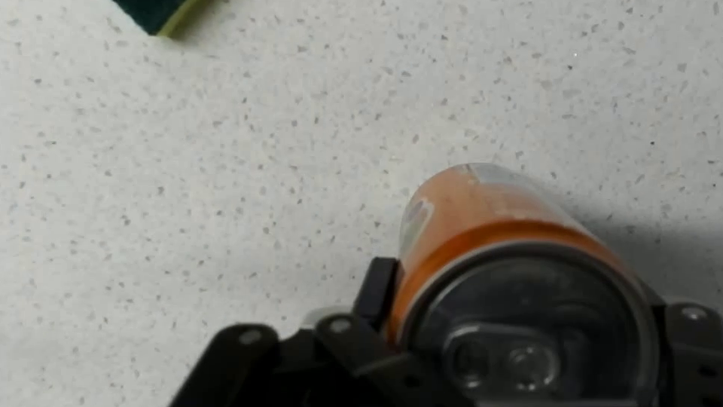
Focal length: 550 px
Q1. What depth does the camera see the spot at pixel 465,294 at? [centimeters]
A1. 11.0

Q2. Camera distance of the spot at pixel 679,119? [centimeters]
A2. 20.4

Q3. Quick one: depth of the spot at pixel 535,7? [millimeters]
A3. 201

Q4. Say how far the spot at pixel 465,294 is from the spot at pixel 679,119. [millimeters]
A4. 145

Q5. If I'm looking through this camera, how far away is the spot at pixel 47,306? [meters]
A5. 0.244

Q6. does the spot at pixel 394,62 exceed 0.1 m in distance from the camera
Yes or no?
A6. Yes.

